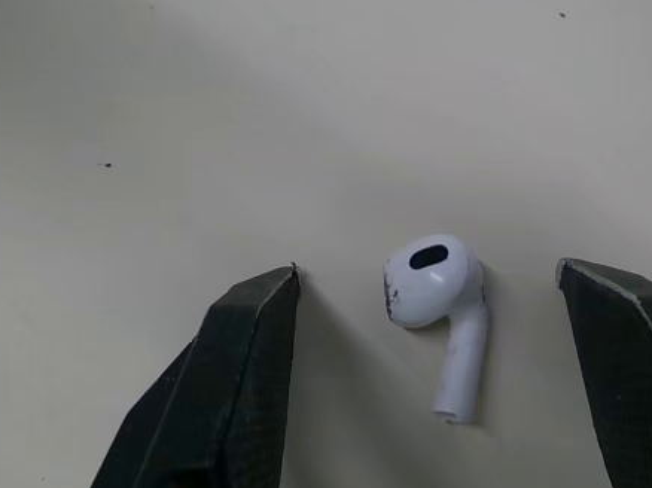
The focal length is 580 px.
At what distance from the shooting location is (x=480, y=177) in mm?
104

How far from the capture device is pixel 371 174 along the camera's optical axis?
0.349 feet

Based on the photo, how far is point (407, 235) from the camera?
103mm

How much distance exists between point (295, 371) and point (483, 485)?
0.117ft

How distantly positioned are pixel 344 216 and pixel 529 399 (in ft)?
0.146

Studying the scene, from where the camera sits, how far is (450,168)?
0.345 ft

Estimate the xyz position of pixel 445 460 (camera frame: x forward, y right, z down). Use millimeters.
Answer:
(94, 20, 35)

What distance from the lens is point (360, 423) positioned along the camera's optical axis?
0.097 metres

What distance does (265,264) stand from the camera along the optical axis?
10.4 centimetres

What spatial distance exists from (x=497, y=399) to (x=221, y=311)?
49mm

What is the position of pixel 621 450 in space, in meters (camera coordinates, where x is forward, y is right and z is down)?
(0.075, 0.039, 0.028)

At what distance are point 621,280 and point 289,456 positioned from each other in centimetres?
5.9

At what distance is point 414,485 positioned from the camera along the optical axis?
94 millimetres

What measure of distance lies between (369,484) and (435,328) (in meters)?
0.027

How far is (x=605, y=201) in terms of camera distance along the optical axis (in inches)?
3.97

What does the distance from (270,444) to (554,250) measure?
0.058 m

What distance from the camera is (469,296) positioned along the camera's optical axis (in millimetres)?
94

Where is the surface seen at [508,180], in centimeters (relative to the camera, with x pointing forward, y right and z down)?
(10.3, 3.3, -1.2)
